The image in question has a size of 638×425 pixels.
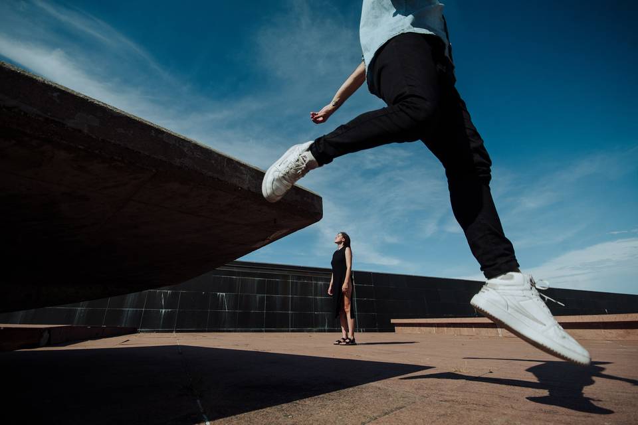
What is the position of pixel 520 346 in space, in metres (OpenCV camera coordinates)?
(2.89, 1.93, 4.50)

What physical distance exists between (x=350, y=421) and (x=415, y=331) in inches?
400

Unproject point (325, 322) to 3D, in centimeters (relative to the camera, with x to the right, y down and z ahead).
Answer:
(24, 380, 1084)

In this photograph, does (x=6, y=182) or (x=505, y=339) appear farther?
(x=505, y=339)

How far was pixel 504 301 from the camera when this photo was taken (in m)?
1.34

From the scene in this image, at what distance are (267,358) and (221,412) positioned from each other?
1524 mm

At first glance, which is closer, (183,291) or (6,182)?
(6,182)

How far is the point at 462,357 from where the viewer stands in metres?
2.78

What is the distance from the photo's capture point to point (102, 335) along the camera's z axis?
5.60 metres

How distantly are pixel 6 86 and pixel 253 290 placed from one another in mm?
9820

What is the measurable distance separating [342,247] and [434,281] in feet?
31.1

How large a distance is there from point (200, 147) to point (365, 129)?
2.26ft

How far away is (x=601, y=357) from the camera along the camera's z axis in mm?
2844

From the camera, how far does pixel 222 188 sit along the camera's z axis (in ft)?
4.33

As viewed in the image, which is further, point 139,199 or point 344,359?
point 344,359

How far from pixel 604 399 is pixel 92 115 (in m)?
2.04

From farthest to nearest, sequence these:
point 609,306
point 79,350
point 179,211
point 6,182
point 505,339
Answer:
point 609,306, point 505,339, point 79,350, point 179,211, point 6,182

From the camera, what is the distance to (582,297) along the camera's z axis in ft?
56.6

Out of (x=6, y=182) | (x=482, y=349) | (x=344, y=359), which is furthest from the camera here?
(x=482, y=349)

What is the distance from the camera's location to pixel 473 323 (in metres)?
7.87

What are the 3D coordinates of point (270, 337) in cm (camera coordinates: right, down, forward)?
(-108, 275, 693)

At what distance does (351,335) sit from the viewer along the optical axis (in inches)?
182

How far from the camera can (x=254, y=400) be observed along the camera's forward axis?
1131 mm
